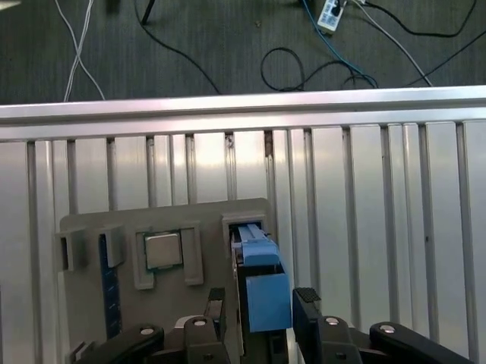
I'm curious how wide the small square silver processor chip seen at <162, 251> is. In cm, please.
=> Somewhere near 3.3 cm.
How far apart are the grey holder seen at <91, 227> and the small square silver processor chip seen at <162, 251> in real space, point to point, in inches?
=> Around 3.0 in.
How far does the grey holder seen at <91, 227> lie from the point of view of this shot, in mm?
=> 291 mm or so.
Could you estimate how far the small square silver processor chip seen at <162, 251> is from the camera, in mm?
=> It's roughly 283 mm from the lens.
